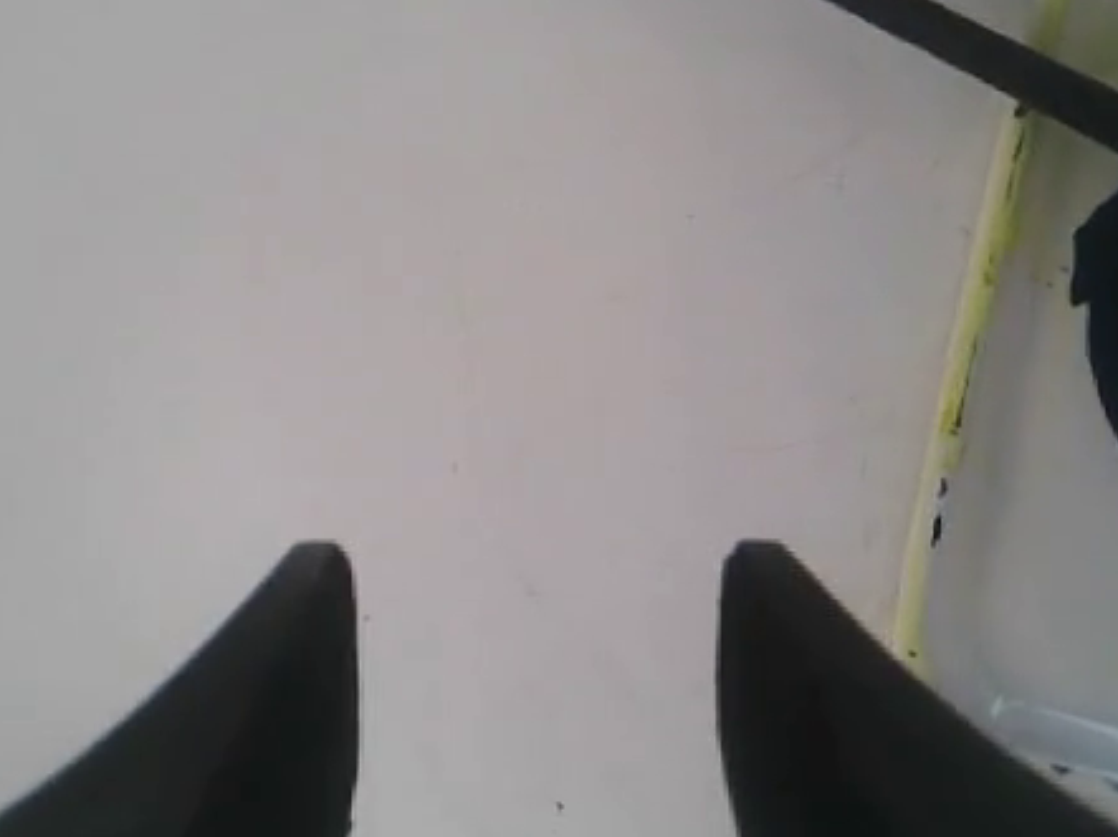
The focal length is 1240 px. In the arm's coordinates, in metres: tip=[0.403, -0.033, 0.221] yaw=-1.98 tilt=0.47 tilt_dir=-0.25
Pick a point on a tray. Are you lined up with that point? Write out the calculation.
Tray: pixel (1088, 615)
Where the gripper would land: (590, 505)
Error right in the image: about 0.122 m
Error up in the image: about -0.025 m
Image right, in the arm's axes = (cos(yaw), sin(yaw)) = (cos(-1.98), sin(-1.98)) = (-0.398, -0.917)
Image up, in the arm's axes = (-sin(yaw), cos(yaw)) = (0.917, -0.398)
Move = error right * image right + error up * image up = 0.122 * (-0.398, -0.917) + (-0.025) * (0.917, -0.398) = (-0.071, -0.102) m
Goal = tip + move = (0.403, -0.033) + (-0.071, -0.102) = (0.332, -0.135) m
Distance to move = sqrt((-0.071)^2 + (-0.102)^2) = 0.124 m
Lined up (within 0.02 m)? 0.124 >= 0.02, so no
